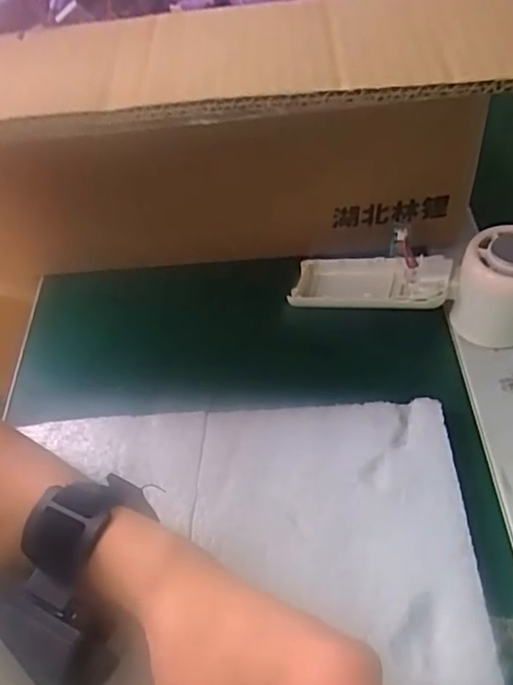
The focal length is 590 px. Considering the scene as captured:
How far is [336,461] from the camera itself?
0.32 metres

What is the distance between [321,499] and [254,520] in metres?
0.04

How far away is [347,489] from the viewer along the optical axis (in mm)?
310

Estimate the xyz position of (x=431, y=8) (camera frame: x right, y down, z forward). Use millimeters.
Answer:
(83, -151, 326)

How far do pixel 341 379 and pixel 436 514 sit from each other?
161 millimetres

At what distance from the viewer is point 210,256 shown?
471mm

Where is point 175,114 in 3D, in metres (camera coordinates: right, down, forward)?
(-0.035, -0.094, 0.286)

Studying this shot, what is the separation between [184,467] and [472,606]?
16.9 centimetres

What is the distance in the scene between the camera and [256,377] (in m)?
0.46

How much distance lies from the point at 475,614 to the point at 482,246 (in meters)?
0.22

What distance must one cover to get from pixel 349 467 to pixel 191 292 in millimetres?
209

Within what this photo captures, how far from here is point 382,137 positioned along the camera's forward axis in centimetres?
38.7

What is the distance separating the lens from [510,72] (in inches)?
10.79

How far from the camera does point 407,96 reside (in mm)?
280

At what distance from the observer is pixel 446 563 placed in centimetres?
27.9

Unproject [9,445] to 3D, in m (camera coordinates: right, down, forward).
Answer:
(-0.126, 0.055, 0.293)

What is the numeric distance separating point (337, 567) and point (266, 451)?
80mm

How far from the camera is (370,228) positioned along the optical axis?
0.45 m
